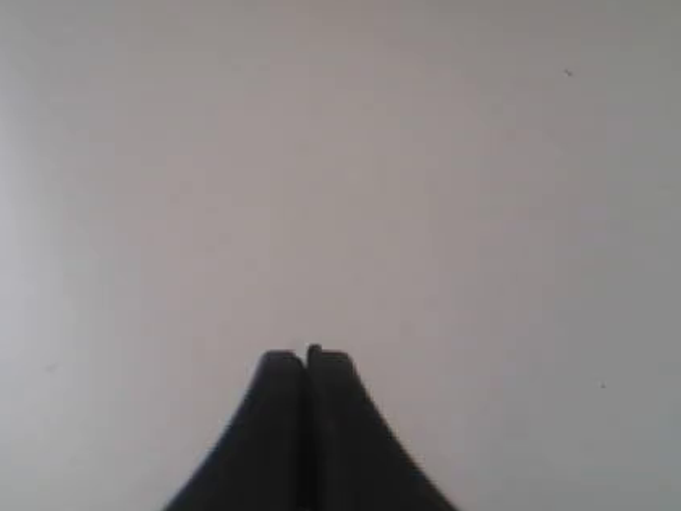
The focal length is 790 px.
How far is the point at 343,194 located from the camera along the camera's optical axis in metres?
0.326

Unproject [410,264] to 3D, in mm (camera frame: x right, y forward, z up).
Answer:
(26, 297, -3)

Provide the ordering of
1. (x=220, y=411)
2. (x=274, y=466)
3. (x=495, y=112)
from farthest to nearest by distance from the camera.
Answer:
(x=495, y=112), (x=220, y=411), (x=274, y=466)

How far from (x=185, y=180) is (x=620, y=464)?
0.198 metres

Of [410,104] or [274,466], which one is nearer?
[274,466]

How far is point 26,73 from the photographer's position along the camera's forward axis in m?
0.403

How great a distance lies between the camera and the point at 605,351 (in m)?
0.265

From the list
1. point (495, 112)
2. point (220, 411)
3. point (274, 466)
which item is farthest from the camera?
point (495, 112)

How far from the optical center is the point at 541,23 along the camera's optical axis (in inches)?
16.44

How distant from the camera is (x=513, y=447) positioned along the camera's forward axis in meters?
0.240

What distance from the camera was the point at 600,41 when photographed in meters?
0.400

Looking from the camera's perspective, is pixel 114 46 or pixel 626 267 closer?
pixel 626 267

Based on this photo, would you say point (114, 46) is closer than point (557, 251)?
No

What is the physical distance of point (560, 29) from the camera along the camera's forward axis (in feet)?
1.348

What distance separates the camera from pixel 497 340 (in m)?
0.270

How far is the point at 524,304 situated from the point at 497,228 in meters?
0.038

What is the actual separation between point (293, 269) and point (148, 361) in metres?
0.063

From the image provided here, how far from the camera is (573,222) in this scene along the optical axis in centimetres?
30.6

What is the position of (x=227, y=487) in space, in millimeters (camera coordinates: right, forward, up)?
(-11, 81, -23)

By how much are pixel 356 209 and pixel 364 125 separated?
0.189 feet

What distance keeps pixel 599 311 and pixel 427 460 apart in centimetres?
8.3

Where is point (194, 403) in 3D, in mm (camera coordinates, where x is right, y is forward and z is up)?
(-46, 254, -47)

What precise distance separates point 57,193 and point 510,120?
20.0 centimetres
